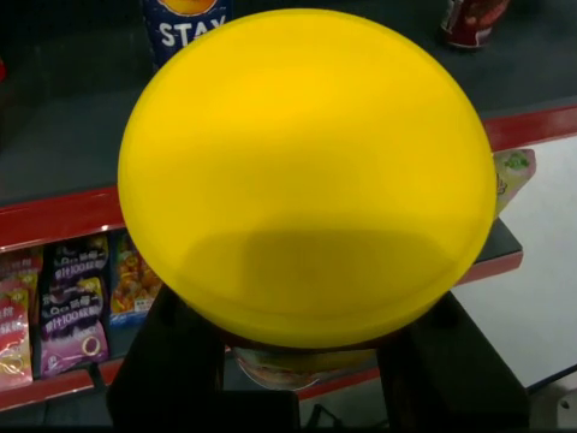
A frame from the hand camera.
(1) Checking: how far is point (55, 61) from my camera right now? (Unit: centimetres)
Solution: 48.1 cm
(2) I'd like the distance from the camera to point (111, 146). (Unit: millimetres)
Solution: 389 mm
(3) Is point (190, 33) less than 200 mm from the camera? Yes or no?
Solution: no
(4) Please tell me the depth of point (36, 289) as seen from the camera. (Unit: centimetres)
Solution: 70.7 cm
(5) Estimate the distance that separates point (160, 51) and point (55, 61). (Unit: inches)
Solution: 10.4 in
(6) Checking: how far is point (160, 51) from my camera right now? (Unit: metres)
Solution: 0.309 m
